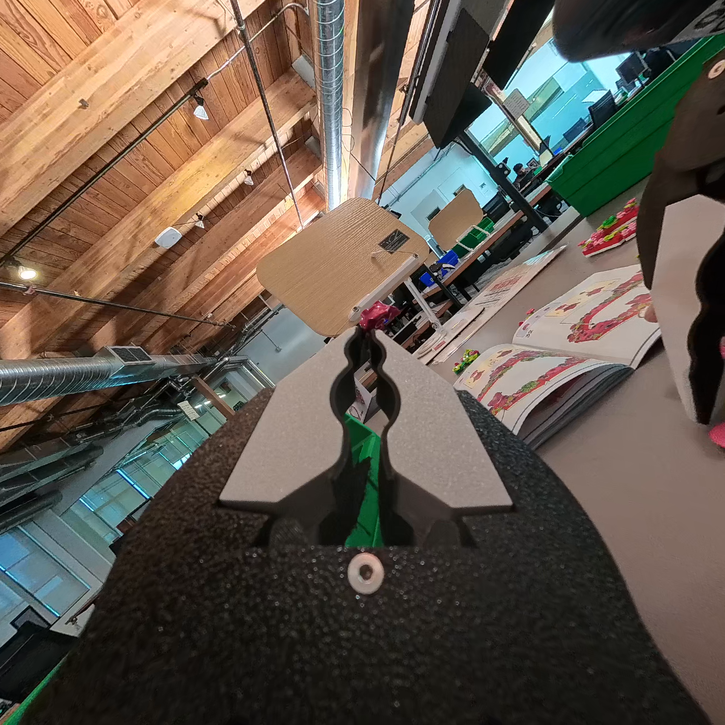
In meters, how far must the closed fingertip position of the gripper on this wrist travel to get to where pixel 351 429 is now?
0.17

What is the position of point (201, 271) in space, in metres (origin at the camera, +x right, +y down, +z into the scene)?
(-2.358, -1.333, 4.463)

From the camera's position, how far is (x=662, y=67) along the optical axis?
3489 millimetres

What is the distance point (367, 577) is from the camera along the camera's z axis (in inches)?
2.09

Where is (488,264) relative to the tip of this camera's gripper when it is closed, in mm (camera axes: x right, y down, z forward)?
(795, -605, 1774)

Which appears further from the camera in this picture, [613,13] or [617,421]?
[617,421]

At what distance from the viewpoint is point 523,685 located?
39mm

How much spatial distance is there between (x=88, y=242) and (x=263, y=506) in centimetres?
433.5

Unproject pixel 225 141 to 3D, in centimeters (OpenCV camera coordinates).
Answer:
(-145.2, -234.2, 322.7)

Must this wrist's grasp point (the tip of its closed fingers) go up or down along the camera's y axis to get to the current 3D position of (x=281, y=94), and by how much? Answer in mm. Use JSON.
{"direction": "up", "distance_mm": 2852}

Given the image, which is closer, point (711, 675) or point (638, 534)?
point (711, 675)

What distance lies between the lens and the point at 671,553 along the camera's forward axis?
0.11 metres

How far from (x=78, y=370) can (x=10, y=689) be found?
2718 millimetres

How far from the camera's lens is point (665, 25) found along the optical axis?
4.35 inches

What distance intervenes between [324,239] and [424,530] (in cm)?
66.6

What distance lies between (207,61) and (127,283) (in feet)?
9.07

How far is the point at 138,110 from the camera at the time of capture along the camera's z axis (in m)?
2.11

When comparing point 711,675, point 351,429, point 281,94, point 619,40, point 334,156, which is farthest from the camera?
point 334,156

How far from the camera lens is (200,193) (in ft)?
10.61

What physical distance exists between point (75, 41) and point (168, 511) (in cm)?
326.2

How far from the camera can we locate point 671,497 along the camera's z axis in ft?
0.41

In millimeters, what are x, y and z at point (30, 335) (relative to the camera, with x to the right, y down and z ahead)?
(-3469, -282, 3181)

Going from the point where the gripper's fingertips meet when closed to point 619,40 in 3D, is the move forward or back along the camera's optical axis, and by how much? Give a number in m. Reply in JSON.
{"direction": "back", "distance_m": 0.040}

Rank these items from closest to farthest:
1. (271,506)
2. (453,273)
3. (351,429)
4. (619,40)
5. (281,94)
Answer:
(271,506), (619,40), (351,429), (453,273), (281,94)

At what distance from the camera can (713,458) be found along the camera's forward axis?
0.12 m

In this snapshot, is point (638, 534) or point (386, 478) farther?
point (638, 534)

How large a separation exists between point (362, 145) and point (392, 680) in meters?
4.95
